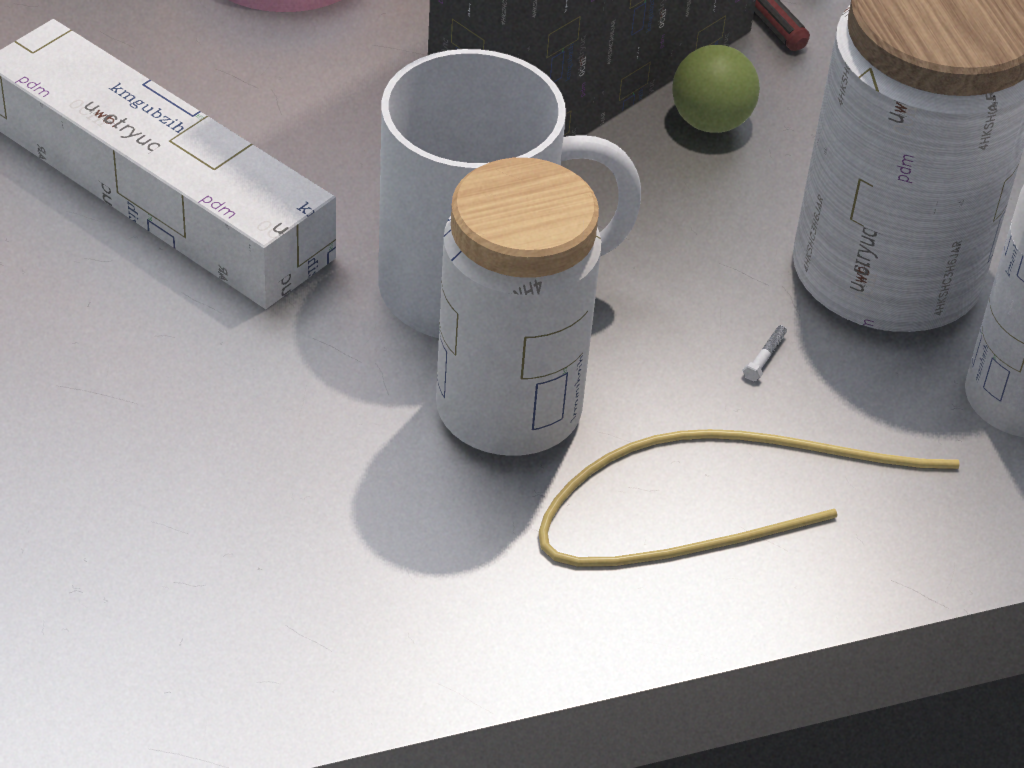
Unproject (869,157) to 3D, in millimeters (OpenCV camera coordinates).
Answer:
(152, -96, 975)

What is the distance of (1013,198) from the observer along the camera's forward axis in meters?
1.113

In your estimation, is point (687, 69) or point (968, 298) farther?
point (687, 69)

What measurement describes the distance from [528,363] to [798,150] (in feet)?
0.858

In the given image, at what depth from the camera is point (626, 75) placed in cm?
112.4

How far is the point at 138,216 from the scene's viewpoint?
3.479ft

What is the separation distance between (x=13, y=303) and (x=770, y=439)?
1.123 feet

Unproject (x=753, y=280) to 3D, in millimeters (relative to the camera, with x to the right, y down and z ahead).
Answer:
(112, -48, 1063)

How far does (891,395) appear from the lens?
1.017 meters

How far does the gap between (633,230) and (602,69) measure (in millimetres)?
83

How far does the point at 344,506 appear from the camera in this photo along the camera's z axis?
37.60 inches

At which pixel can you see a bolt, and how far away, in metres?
(764, 355), 1.021 metres

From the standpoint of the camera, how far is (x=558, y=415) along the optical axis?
964mm

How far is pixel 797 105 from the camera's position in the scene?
45.38 inches

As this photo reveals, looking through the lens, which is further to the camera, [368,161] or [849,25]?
[368,161]

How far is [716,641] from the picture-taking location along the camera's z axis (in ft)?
3.010

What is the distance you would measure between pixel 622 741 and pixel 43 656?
415mm

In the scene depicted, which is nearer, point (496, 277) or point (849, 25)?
point (496, 277)
